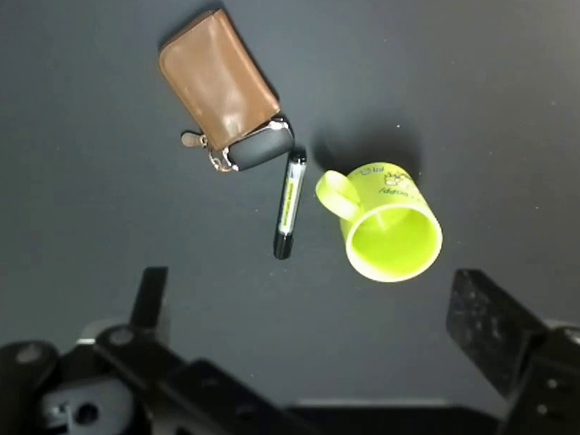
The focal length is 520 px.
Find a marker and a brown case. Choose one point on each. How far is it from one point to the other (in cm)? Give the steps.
Marker: pixel (290, 200), depth ~ 56.0 cm
Brown case: pixel (220, 75), depth ~ 49.0 cm
Gap in the image plane ~ 13.6 cm
Depth gap = 56.0 - 49.0 = 7.0 cm
Total distance = sqrt(gap in the image plane**2 + depth gap**2) = sqrt(13.6**2 + 7.0**2) = 15.3 cm
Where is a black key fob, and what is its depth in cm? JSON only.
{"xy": [261, 144], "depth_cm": 53.2}
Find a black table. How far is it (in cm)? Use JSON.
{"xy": [6, 182], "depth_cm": 59.6}
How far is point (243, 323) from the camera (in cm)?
67.6
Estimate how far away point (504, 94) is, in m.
0.505
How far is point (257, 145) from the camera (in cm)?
53.3
